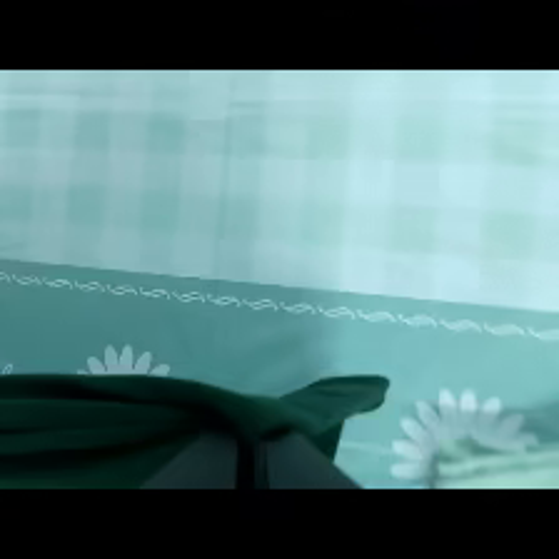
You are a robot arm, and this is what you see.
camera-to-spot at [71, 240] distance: 59 centimetres
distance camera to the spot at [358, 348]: 53 centimetres
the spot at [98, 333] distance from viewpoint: 58 centimetres
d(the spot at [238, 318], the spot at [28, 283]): 23 centimetres
